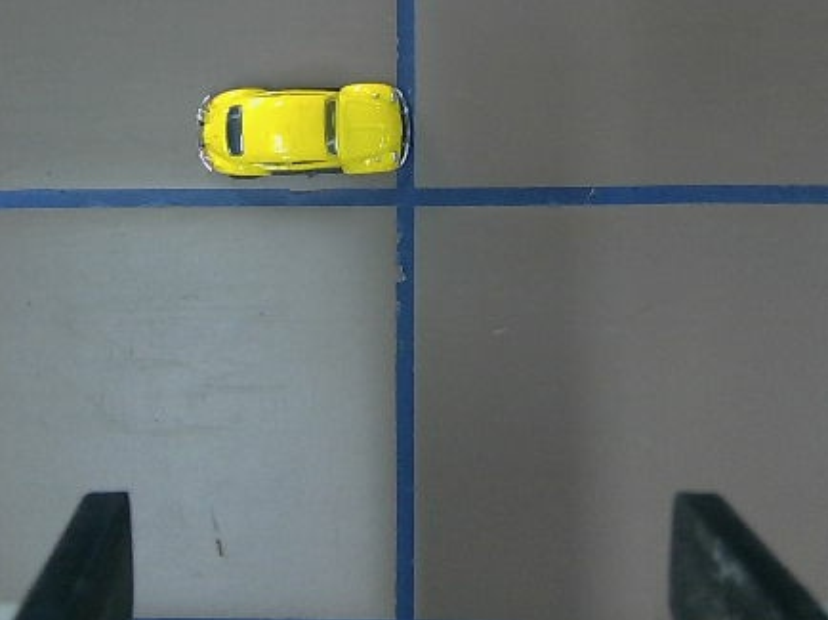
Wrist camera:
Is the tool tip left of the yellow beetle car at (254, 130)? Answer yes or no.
No.

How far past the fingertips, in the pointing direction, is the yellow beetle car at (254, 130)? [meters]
Looks like 0.297 m.

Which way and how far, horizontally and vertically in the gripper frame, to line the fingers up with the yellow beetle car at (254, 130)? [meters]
It's 0.051 m to the left and 0.058 m up in the gripper's frame.

